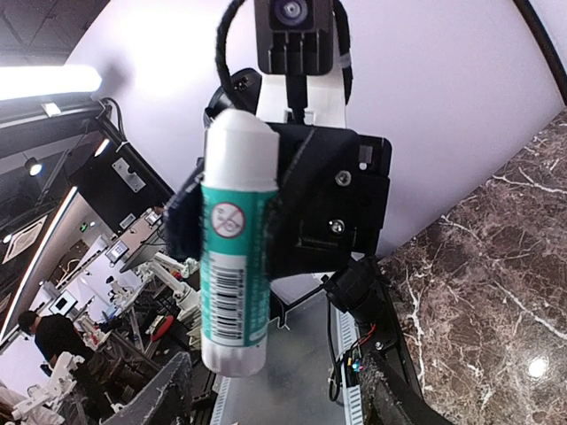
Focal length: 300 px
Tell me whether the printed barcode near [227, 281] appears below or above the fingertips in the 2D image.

The printed barcode near [227, 281] appears above the fingertips in the 2D image.

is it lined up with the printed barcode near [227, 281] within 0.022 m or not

no

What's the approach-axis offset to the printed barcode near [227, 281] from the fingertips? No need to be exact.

I'd say 1 cm.

